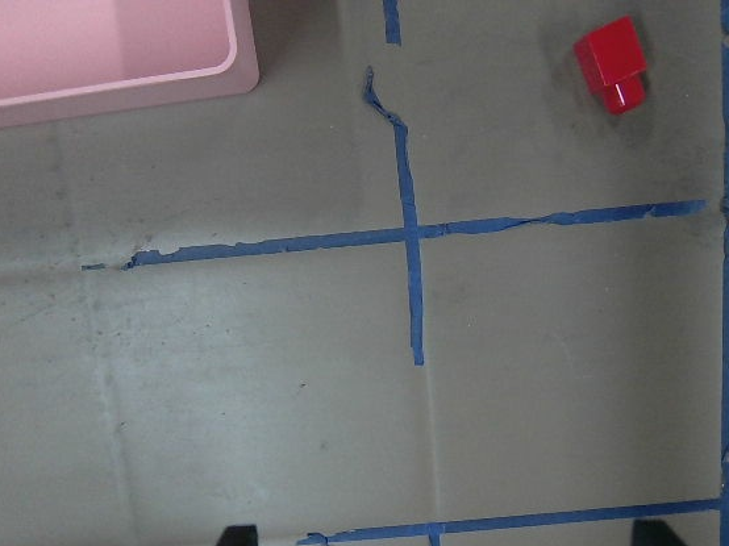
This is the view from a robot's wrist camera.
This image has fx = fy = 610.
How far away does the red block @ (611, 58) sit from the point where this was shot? About 16 inches
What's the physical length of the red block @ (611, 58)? About 2 inches
